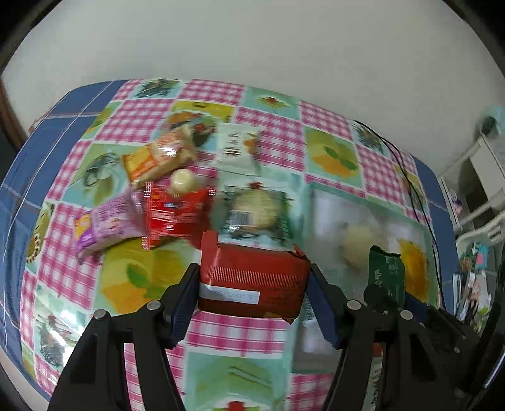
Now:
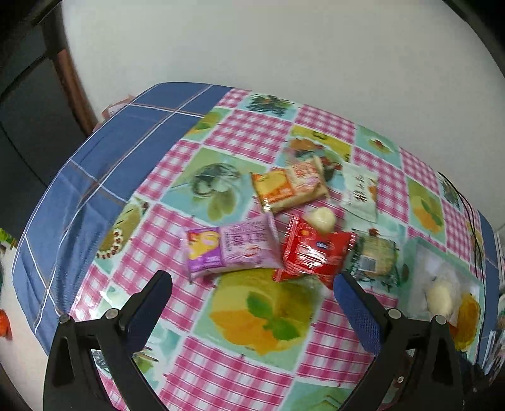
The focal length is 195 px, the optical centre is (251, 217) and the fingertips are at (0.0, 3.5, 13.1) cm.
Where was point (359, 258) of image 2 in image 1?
[231, 213]
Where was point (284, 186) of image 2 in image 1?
[148, 159]
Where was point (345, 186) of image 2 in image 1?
[217, 145]
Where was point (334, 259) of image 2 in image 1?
[184, 216]
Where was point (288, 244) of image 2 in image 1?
[147, 211]
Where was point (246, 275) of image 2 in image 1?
[122, 248]
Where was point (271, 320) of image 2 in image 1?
[149, 288]
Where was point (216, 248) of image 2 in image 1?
[89, 228]
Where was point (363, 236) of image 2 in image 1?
[240, 191]
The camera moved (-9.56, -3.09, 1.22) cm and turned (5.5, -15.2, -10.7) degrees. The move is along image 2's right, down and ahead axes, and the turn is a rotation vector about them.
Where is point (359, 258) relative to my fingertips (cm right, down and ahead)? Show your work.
Match in image 1: (231, 213)
Lens distortion: too large to triangulate
Depth by eye: about 20.5 cm
Right of the camera: about 12.9 cm
Down from the camera: about 4.9 cm
From the fingertips = (right, down, depth) - fingertips = (12.9, 4.9, 20.5) - (0.0, 3.5, 13.1) = (12.9, 1.4, 7.4) cm
Would the fingertips close on that exact spot? no
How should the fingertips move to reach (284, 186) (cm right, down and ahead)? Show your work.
Match in image 1: (148, 159)
Lens distortion: too large to triangulate
Depth by eye: about 23.3 cm
Right of the camera = (x - centre x) * depth / focal length = (284 - 251) * 23.3 / 195 = 3.9 cm
Down from the camera = (y - centre y) * depth / focal length = (186 - 217) * 23.3 / 195 = -3.7 cm
From the fingertips = (right, down, depth) - fingertips = (3.9, -3.7, 23.3) - (0.0, 3.5, 13.1) = (3.9, -7.2, 10.2) cm
Would the fingertips close on that exact spot? no
